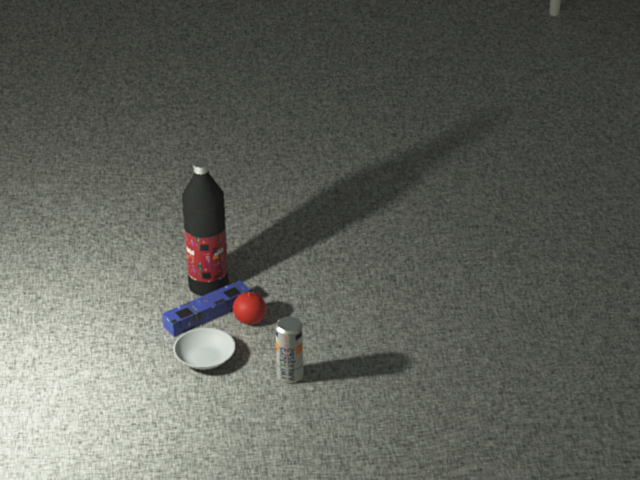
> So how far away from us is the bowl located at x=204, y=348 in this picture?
Approximately 3.16m
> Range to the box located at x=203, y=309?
Approximately 3.21m
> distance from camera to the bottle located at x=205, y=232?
Approximately 3.21m
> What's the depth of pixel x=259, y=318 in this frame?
Approximately 3.20m
